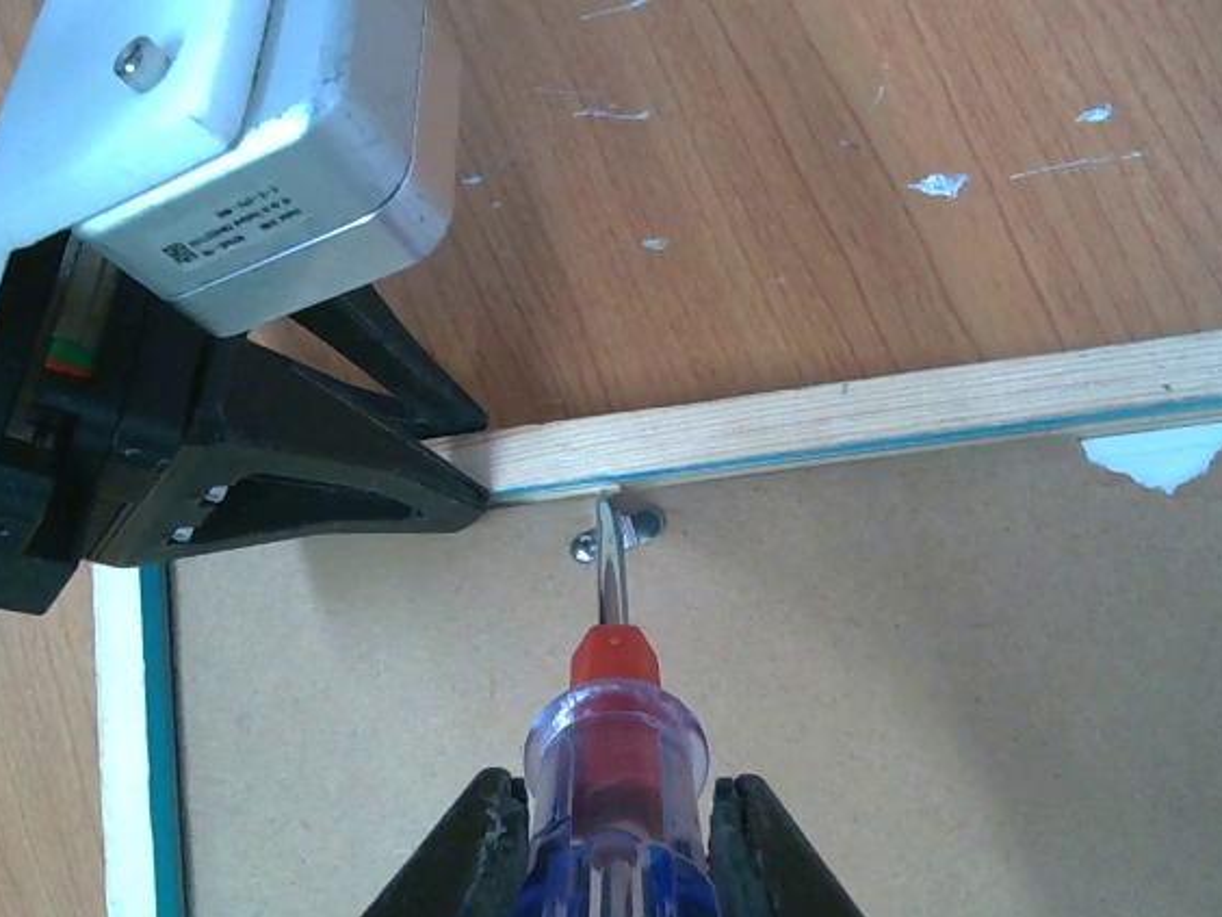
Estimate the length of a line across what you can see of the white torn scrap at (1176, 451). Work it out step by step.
Actual size: about 1.3 cm
Endpoints: (1173, 427), (1182, 485)
Size in pixels = sqrt((1182 - 1173)^2 + (485 - 427)^2) = 59 px
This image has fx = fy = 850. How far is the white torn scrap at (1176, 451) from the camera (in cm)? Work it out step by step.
Distance from the camera = focal length * actual size / size in pixels = 850 * 1.3 / 59 = 18.7 cm
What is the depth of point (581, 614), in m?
0.20
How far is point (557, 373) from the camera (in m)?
0.22
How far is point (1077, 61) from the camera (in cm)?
20.1
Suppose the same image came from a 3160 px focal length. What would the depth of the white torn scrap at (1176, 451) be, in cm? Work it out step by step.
Distance from the camera = focal length * actual size / size in pixels = 3160 * 1.3 / 59 = 69.6 cm
